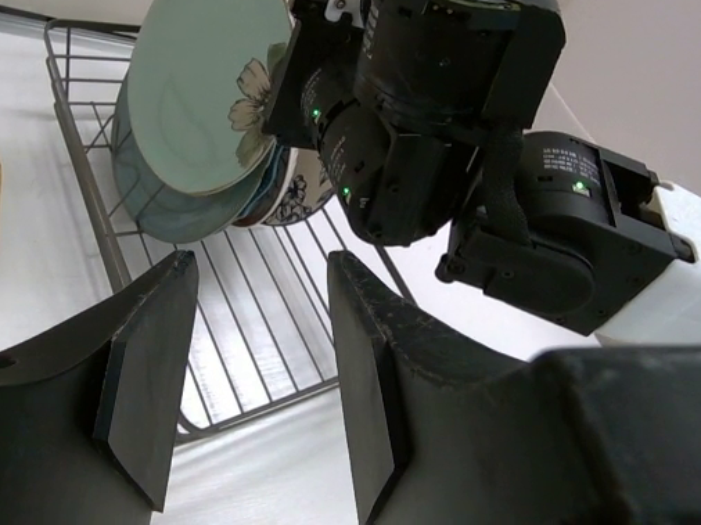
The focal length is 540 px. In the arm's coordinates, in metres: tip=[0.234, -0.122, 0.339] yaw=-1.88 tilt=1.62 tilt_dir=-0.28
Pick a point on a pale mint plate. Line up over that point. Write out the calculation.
Pale mint plate: pixel (198, 81)
Spot straight below the gripper: (68, 516)
Gap right in the picture ≈ 0.005 m
Gap up in the picture ≈ 0.281 m
Picture right, in the arm's axes = (cos(yaw), sin(yaw)) = (cos(-1.88), sin(-1.88)) = (-0.304, -0.953)
Picture up, in the arm's axes = (-sin(yaw), cos(yaw)) = (0.953, -0.304)
Move = gap right × picture right + gap up × picture up = 0.005 × (-0.304, -0.953) + 0.281 × (0.953, -0.304) = (0.266, -0.090) m
Goal = tip + move = (0.234, -0.122) + (0.266, -0.090) = (0.500, -0.212) m
Distance to move = √(0.266² + (-0.090)²) = 0.281 m
Lined up to begin with (within 0.02 m)? 0.281 ≥ 0.02, so no
